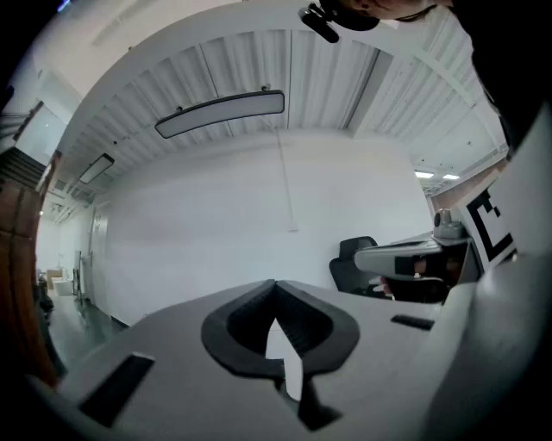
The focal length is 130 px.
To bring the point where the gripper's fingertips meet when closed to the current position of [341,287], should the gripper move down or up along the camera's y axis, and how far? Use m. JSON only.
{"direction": "down", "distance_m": 0.481}

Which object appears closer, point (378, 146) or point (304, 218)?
point (304, 218)

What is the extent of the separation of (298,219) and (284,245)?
0.882 feet

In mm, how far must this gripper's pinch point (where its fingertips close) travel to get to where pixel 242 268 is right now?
1038

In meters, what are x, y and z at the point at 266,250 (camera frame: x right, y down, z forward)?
(-0.070, 0.267, 1.074)

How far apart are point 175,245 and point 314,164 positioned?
1.679 metres

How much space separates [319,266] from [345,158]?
3.953 feet

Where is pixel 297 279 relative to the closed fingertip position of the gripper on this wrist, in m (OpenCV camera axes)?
(0.178, 0.445, 0.883)

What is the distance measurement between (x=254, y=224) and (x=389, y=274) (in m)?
1.083

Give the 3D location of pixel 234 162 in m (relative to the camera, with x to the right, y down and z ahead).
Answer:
(-0.463, -0.638, 1.362)

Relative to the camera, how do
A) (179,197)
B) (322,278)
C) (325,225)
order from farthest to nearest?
(179,197)
(325,225)
(322,278)

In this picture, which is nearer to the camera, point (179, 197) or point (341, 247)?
point (341, 247)

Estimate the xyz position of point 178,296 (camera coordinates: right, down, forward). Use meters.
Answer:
(-0.927, 0.755, 0.969)

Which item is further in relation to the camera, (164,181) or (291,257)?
(164,181)

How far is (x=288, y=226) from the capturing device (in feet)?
3.683

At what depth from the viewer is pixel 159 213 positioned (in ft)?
4.074

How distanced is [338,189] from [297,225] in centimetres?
56.1

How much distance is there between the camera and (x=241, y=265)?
1.046 m

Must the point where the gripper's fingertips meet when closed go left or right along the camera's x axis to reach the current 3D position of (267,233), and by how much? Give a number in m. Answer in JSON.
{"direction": "left", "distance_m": 0.072}

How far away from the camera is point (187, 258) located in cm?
107.7

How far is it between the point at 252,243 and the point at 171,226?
3.073 ft

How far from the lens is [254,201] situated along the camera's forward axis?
1.207m

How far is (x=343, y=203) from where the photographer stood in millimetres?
1155

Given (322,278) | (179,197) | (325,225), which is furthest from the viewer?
(179,197)

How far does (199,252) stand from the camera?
1.091 metres

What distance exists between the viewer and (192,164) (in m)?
1.405

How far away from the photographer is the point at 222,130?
4.572ft
